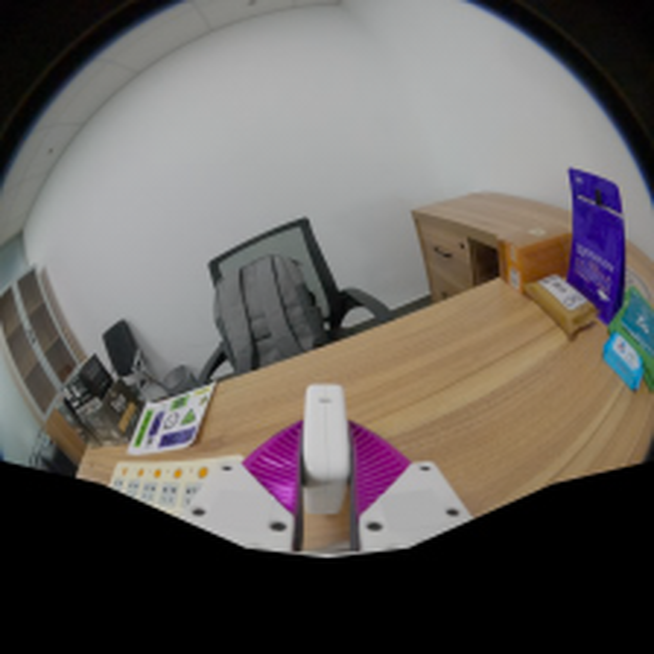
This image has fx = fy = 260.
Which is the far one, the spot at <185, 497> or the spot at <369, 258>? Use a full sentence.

Between the spot at <185, 497> and the spot at <369, 258>, the more distant from the lens is the spot at <369, 258>.

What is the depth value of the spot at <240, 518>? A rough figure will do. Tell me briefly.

The depth of the spot at <240, 518> is 0.06m.

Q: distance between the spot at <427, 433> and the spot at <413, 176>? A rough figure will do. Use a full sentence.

In the real scene, the spot at <427, 433> and the spot at <413, 176> are separated by 1.46m, point to point.

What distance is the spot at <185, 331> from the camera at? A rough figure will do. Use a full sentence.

The range from the camera to the spot at <185, 331> is 1.49m.

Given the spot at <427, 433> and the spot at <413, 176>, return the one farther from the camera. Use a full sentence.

Of the spot at <427, 433> and the spot at <413, 176>, the more remote from the camera is the spot at <413, 176>.

